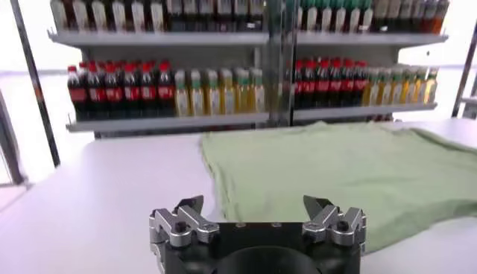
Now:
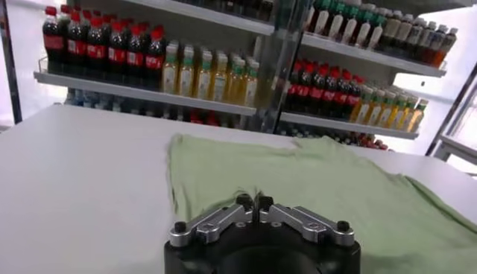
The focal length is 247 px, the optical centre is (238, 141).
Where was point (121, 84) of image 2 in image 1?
[141, 118]
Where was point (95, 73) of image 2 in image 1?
[116, 114]
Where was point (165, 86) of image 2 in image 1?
[179, 111]
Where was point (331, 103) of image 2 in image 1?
[339, 92]
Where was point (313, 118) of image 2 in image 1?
[326, 111]
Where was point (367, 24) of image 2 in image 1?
[356, 10]
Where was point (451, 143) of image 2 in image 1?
[476, 102]
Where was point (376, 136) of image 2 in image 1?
[394, 115]
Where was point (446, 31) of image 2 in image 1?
out of view
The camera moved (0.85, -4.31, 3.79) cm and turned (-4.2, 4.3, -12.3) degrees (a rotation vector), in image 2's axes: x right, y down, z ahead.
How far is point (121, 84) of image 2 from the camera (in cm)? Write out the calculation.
Same point in image 1: (141, 118)
Lens distortion: small
Without the rotation = (141, 118) rotated by (4.2, -4.3, 12.3) degrees = (127, 75)
Shift in y = 75 − 84 = -9 px, too small to triangulate
Depth ≈ 99.9 cm
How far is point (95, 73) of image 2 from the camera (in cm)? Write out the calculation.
Same point in image 1: (116, 114)
Lens distortion: small
Without the rotation = (116, 114) rotated by (4.2, -4.3, 12.3) degrees = (101, 65)
Shift in y = 65 − 73 = -8 px, too small to triangulate
Depth ≈ 97.3 cm
